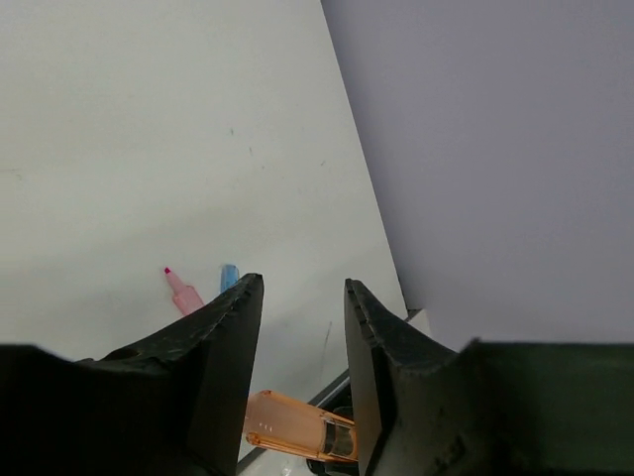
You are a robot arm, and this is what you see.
The depth of point (601, 258) is 580 millimetres.
In camera coordinates, point (130, 226) has a depth of 417 millimetres.
Of point (496, 175) and point (128, 266), the lower depth value goes to point (128, 266).
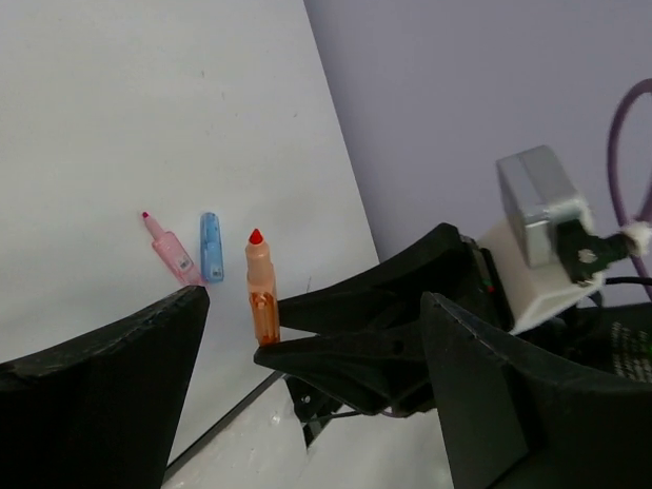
The depth of point (90, 138) is 406 millimetres.
In camera coordinates, point (327, 483) has a depth of 617 millimetres.
Of point (478, 171) and point (144, 85), the lower depth value goes to point (144, 85).
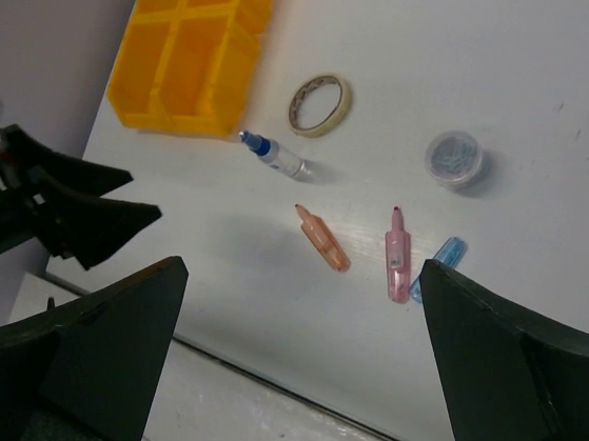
The depth of point (517, 194) is 438 millimetres.
In camera coordinates, point (257, 368) has a depth of 556 millimetres.
Of point (269, 240) and point (142, 40), the lower depth value goes to point (269, 240).
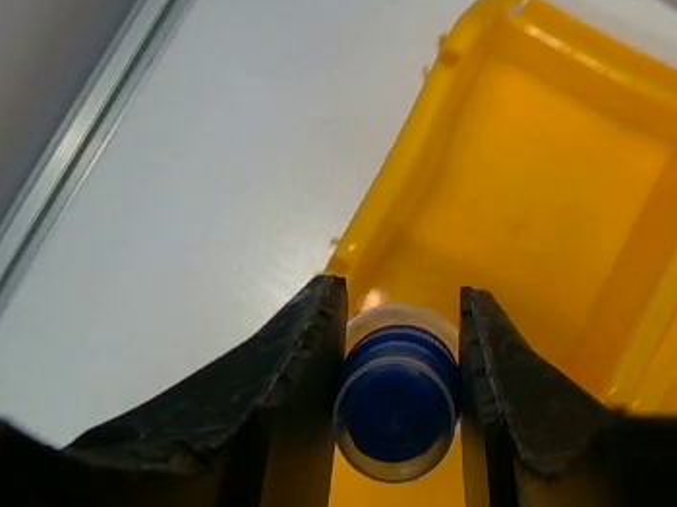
The depth of point (345, 138) is 361 millimetres.
In camera coordinates, point (652, 248) has a depth of 294 millimetres.
